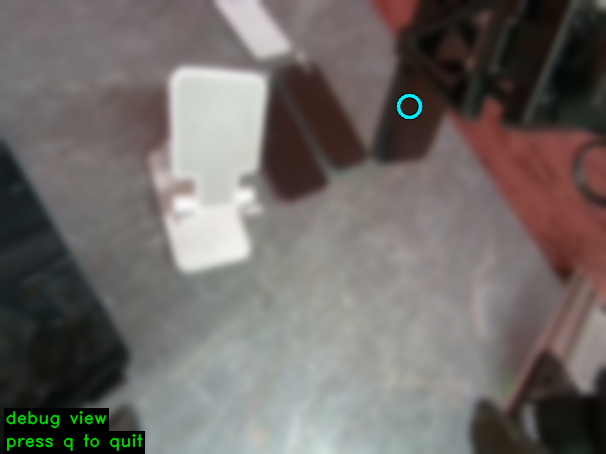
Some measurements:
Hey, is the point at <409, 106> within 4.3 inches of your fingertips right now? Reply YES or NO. NO
